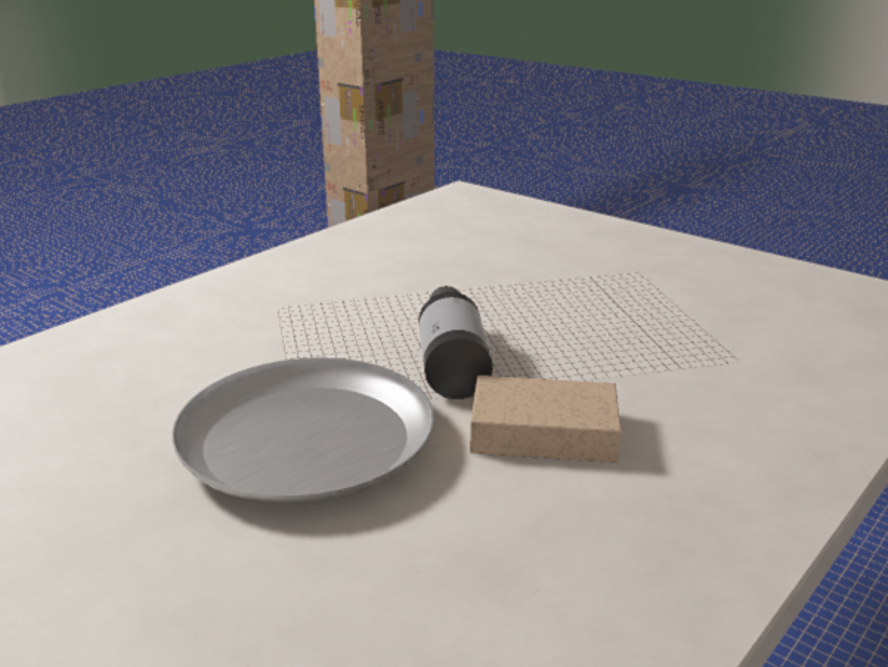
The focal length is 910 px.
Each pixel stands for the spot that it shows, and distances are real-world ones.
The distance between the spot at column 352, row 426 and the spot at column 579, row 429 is 6.4 in.
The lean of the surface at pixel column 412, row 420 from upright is 61°.
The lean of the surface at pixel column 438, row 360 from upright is 1°.
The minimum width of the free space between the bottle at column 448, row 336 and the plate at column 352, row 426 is 0.4 in.
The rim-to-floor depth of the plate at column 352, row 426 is 0.7 in.
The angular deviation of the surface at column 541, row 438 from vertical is 0°.
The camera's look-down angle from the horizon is 26°.
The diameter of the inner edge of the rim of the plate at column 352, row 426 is 7.1 in.
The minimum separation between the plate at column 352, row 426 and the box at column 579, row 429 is 1.0 in.
